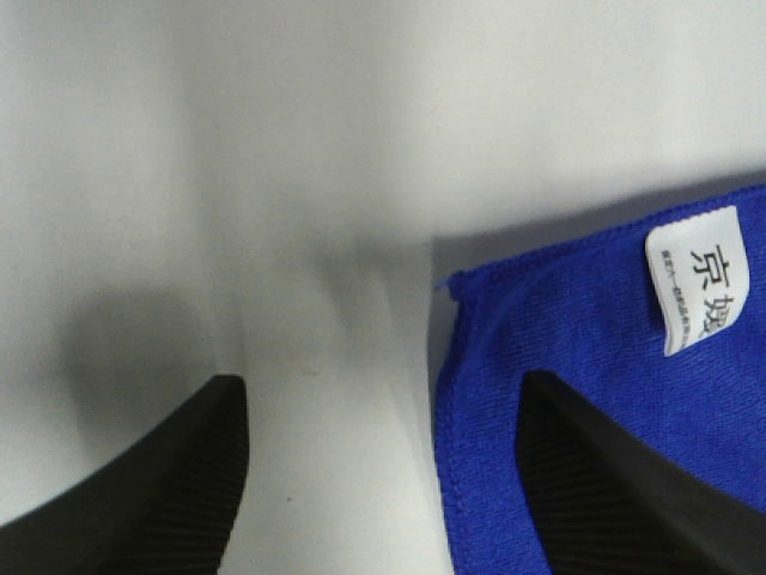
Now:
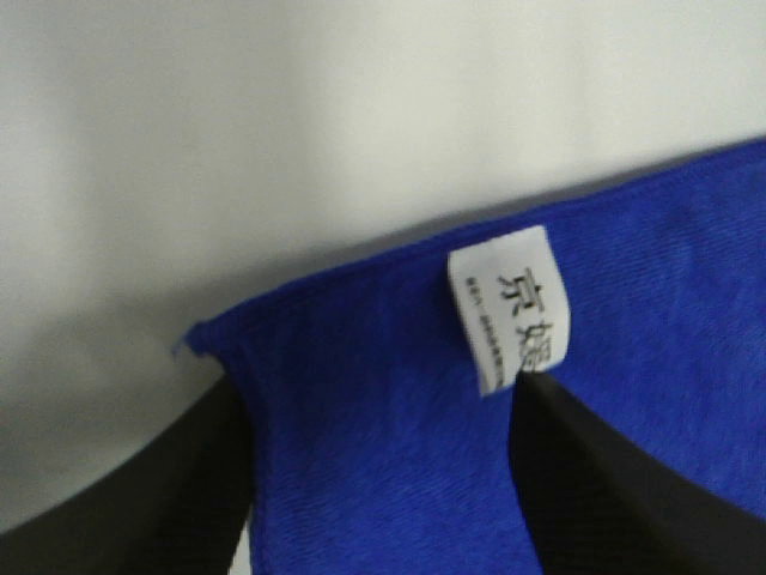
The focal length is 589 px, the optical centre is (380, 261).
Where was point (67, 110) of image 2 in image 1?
[345, 85]
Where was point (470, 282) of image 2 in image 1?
[665, 254]
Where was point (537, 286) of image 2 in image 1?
[725, 263]
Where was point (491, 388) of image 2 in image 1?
[675, 350]
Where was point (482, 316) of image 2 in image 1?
[676, 288]
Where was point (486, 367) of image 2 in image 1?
[674, 332]
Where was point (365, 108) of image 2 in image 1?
[579, 92]
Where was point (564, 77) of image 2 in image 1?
[758, 72]
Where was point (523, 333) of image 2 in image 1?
[709, 305]
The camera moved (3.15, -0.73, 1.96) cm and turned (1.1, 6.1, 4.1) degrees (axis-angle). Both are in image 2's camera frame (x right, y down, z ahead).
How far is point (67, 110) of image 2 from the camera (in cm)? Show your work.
Same point in image 1: (345, 85)
Lens distortion: small
Without the rotation = (345, 85) rotated by (-1.1, -6.1, -4.1) degrees = (270, 100)
Disparity in x = 270 - 67 = 203 px
Pixels from centre = 270 - 380 = -110 px
Depth = (focal length * move right - pixels from centre * move ahead) / disparity = (589 * 3.15 - (-110) * 1.96) / 203 = (1855.35 - (-215.6)) / 203 = 2070.95 / 203 = 10.2 cm
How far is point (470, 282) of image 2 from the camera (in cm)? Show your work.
Same point in image 1: (665, 254)
Lens distortion: small
Without the rotation = (665, 254) rotated by (-1.1, -6.1, -4.1) degrees = (590, 248)
Disparity in x = 590 - 470 = 120 px
Pixels from centre = 590 - 380 = 210 px
Depth = (focal length * move right - pixels from centre * move ahead) / disparity = (589 * 3.15 - 210 * 1.96) / 120 = (1855.35 - 411.6) / 120 = 1443.75 / 120 = 12.0 cm
